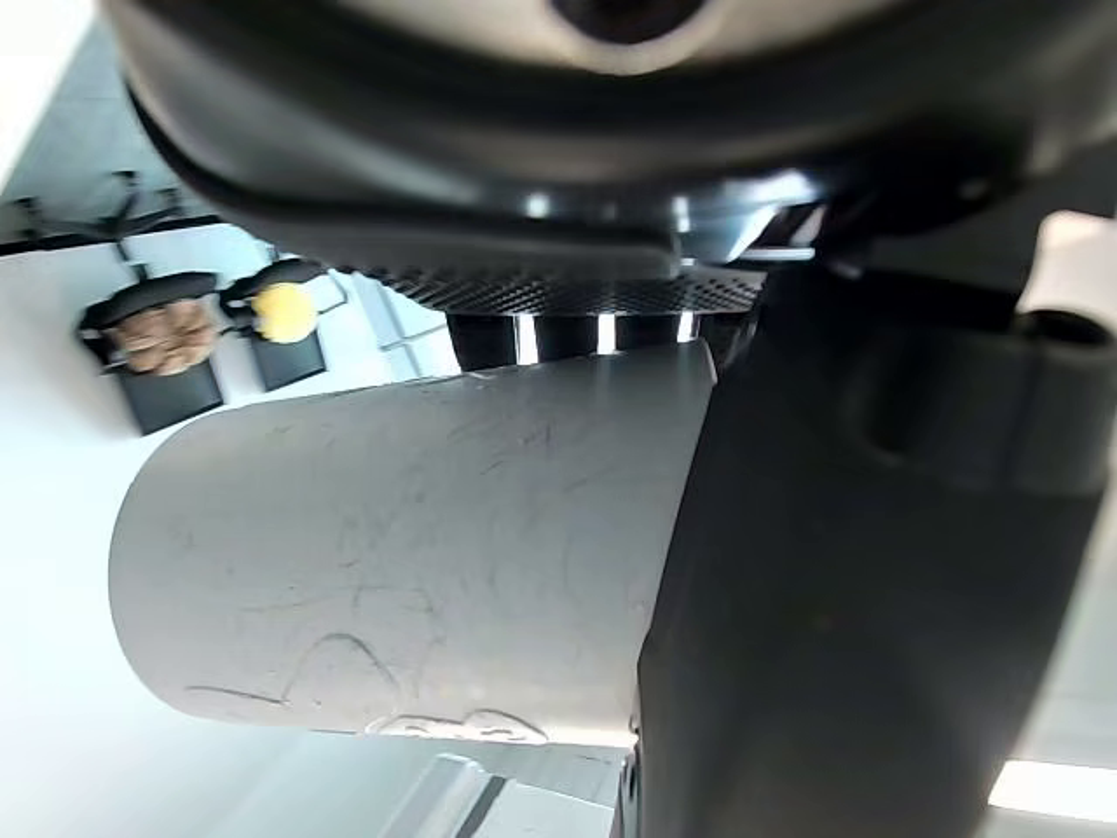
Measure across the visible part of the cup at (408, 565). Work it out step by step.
Physical size ≈ 5.4 cm
Edge pixels: (404, 732), (413, 381)
Size in pixels = √((413 - 404)² + (732 - 381)²) = 351 px
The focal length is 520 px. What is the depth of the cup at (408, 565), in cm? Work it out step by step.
Depth = focal length × physical size / size in pixels = 520 × 5.4 / 351 = 8.0 cm
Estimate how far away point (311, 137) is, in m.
0.04
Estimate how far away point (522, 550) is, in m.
0.07
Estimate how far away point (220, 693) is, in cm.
8.6
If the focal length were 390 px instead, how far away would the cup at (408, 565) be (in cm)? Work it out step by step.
Depth = focal length × physical size / size in pixels = 390 × 5.4 / 351 = 6.0 cm
